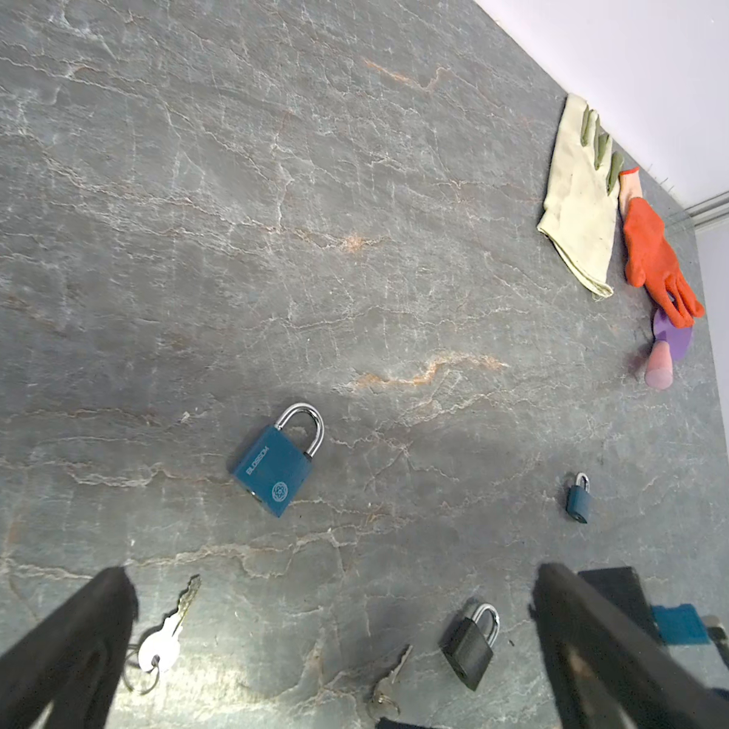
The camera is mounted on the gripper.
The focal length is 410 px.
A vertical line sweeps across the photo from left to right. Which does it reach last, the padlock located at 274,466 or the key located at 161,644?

the padlock

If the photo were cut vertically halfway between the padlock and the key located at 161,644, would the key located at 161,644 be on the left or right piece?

left

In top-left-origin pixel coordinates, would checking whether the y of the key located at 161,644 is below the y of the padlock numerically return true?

no

